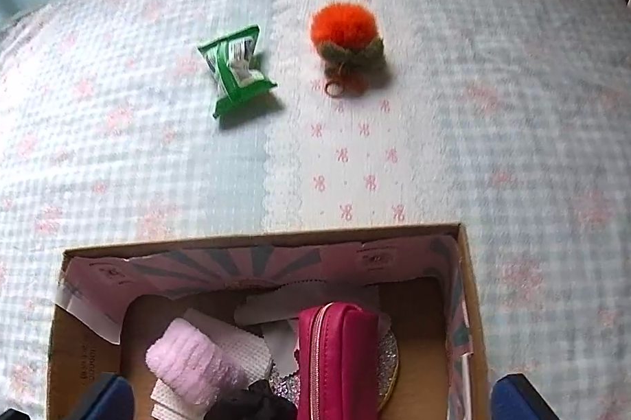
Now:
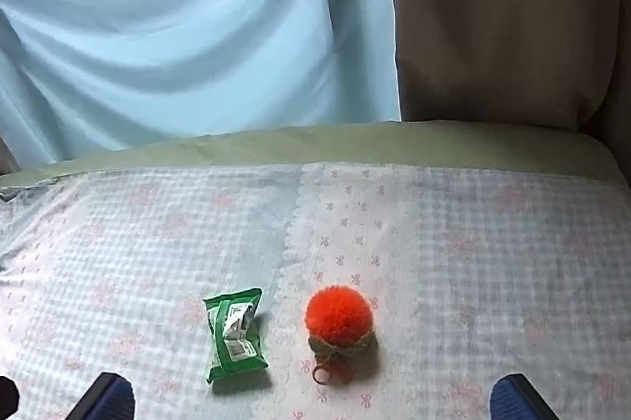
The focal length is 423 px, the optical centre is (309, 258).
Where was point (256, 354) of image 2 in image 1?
[263, 77]
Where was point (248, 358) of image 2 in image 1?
[256, 81]
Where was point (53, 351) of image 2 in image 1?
[36, 156]
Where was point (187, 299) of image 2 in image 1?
[179, 59]
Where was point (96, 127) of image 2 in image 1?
out of view
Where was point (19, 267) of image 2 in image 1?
out of view
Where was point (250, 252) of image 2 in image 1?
[238, 11]
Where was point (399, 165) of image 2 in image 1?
out of view
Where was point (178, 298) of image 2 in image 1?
[168, 61]
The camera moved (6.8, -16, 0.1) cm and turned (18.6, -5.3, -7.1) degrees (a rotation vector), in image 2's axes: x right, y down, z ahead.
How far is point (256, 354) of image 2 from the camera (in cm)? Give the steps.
Same point in image 1: (263, 77)
Lens distortion: too large to triangulate
Estimated depth ~ 46.6 cm
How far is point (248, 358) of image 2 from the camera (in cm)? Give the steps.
Same point in image 1: (256, 81)
Lens distortion: too large to triangulate
Estimated depth ~ 46.0 cm
